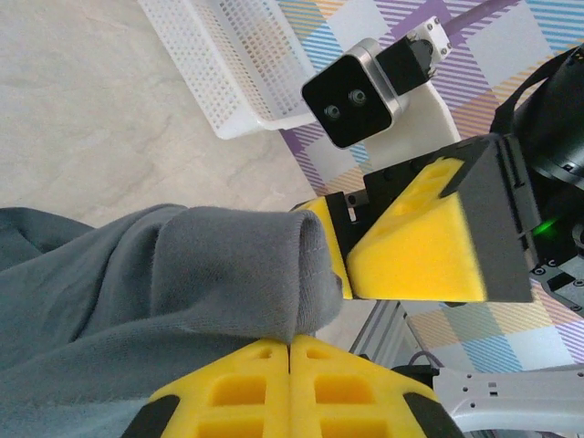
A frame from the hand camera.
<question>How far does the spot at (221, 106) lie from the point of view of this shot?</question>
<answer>51.2 cm</answer>
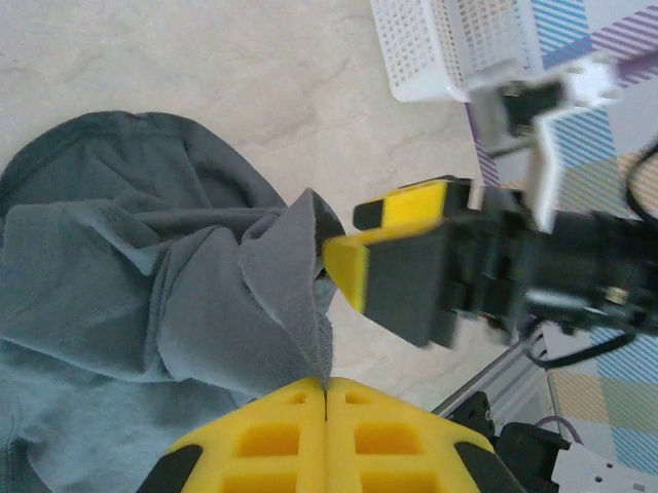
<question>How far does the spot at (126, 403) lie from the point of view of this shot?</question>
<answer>24.4 cm</answer>
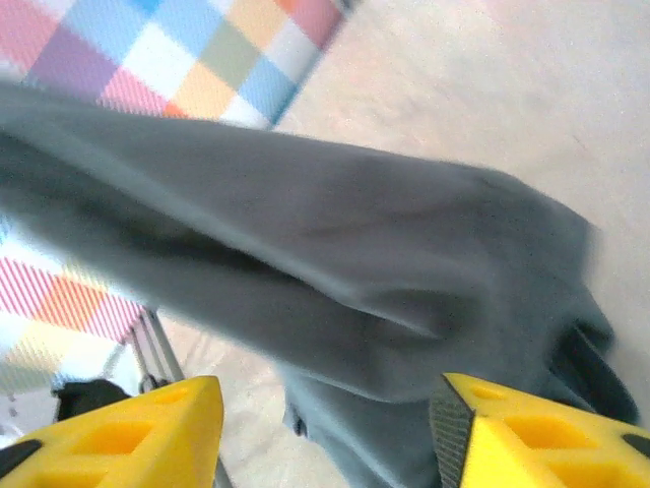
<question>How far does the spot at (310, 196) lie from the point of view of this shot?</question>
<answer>14.7 cm</answer>
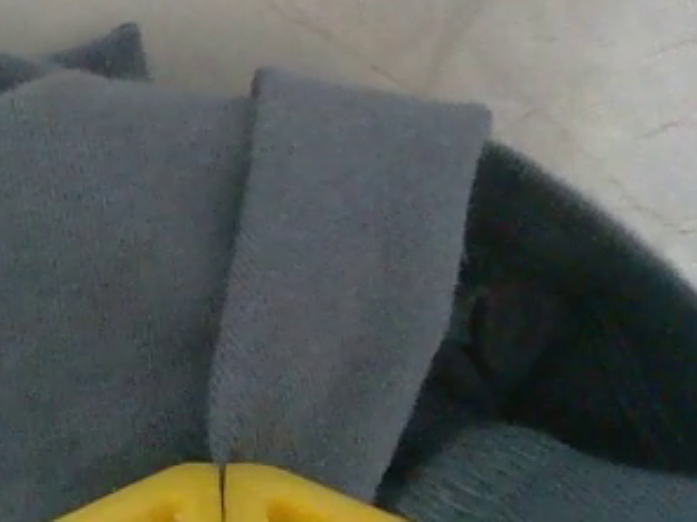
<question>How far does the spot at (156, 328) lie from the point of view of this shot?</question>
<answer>10.3 cm</answer>
